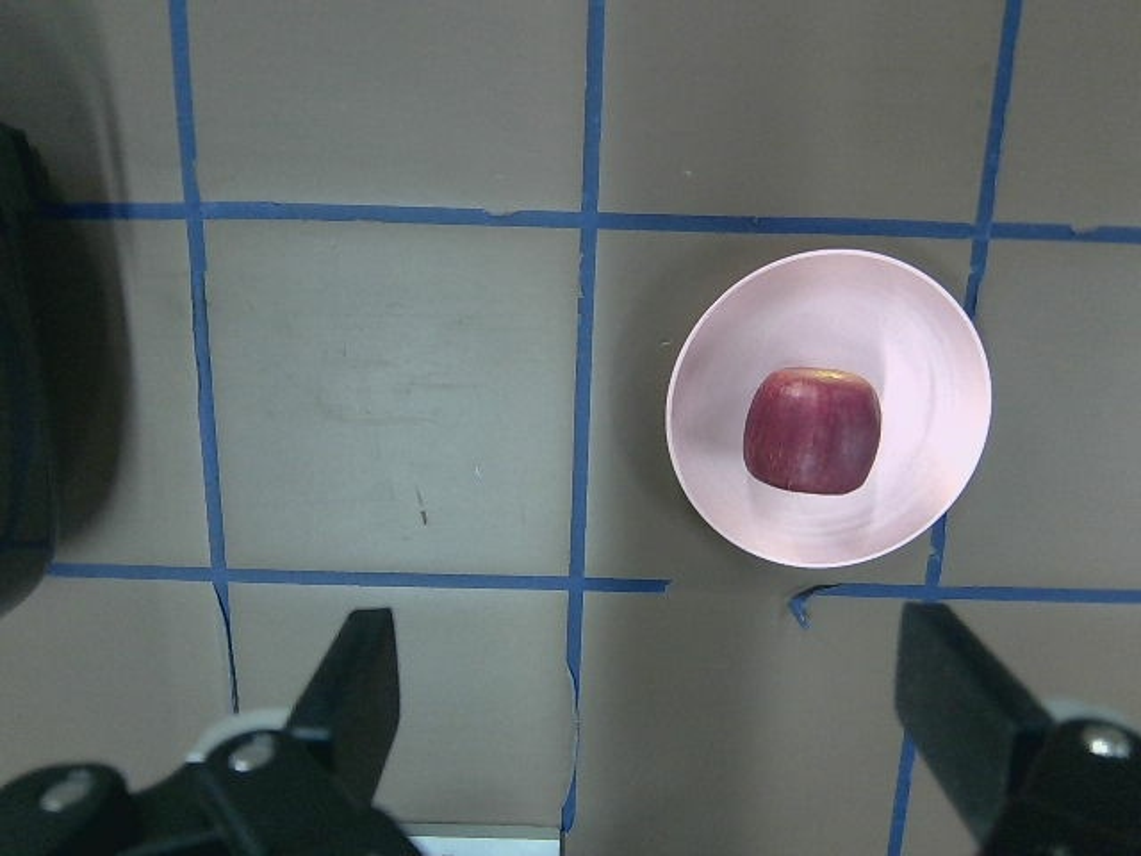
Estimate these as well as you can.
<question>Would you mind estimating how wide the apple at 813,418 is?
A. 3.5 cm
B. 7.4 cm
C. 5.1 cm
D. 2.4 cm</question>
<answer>B. 7.4 cm</answer>
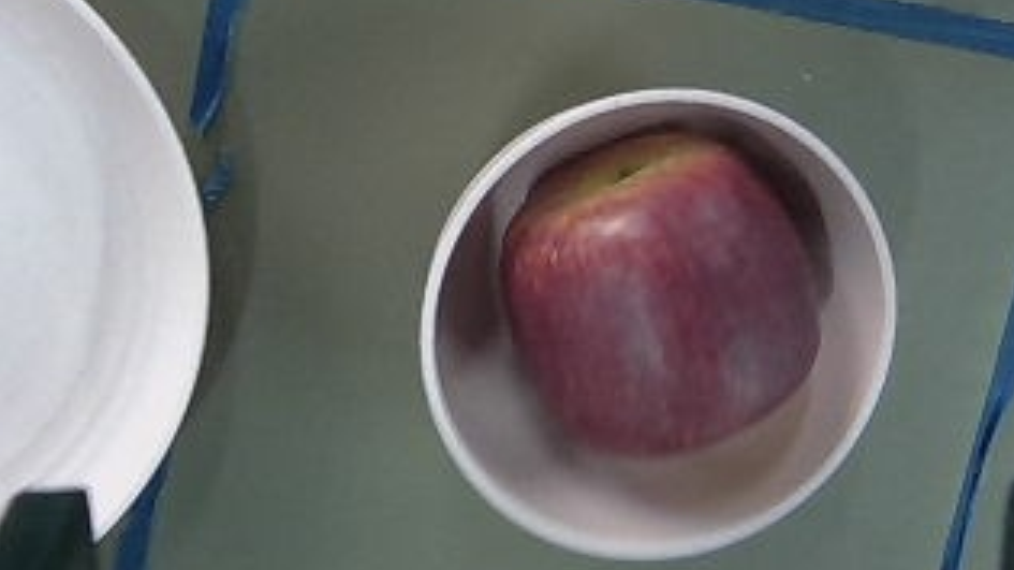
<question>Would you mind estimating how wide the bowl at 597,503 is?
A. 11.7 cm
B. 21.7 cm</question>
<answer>A. 11.7 cm</answer>
